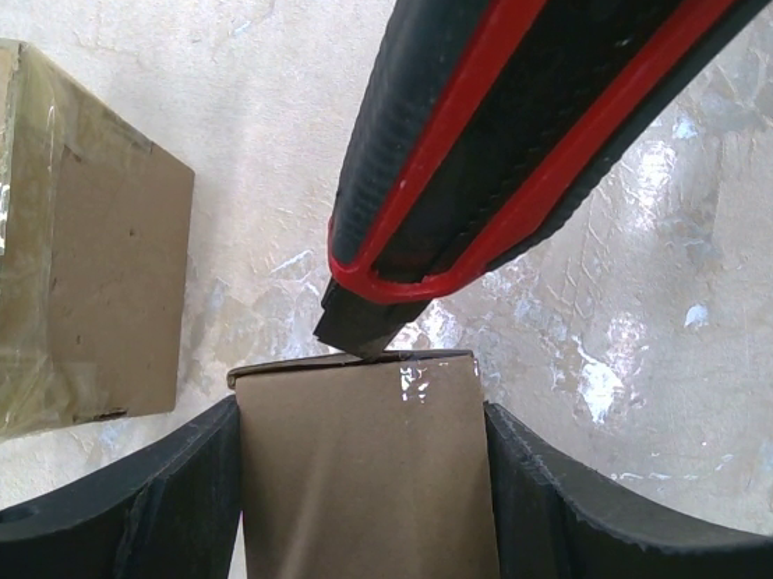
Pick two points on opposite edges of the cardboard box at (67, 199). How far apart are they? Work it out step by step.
Physical size ~ 10.9 cm
Edge pixels: (67, 77), (67, 424)
Size in the image = 424 - 77 = 347 px
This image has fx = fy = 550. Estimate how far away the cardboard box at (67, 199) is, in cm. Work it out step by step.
Depth = focal length * physical size / size in the image = 550 * 10.9 / 347 = 17.3 cm
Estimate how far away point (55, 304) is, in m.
0.167
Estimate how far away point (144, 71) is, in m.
0.257
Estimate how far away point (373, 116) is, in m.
0.063
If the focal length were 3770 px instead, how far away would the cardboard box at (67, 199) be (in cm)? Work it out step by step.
Depth = focal length * physical size / size in the image = 3770 * 10.9 / 347 = 118.4 cm
